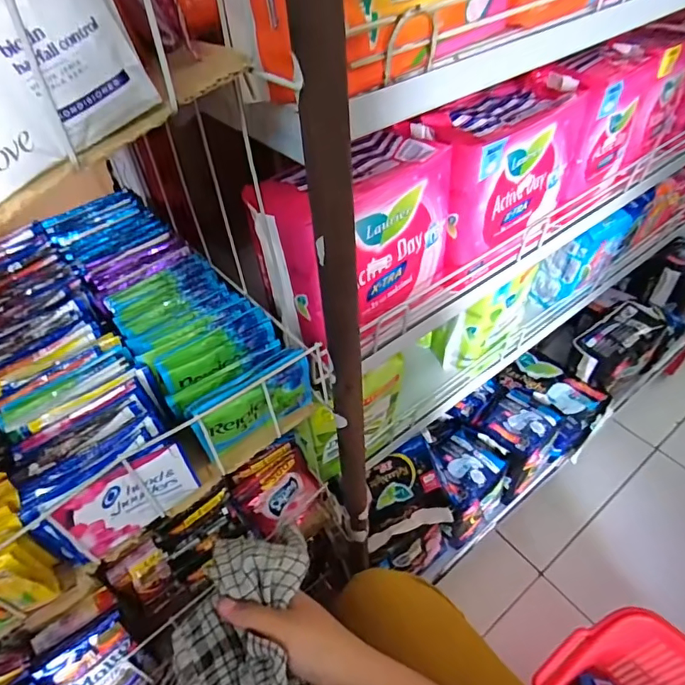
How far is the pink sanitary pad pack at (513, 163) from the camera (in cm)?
54.0
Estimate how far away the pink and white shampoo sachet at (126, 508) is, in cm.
33.8
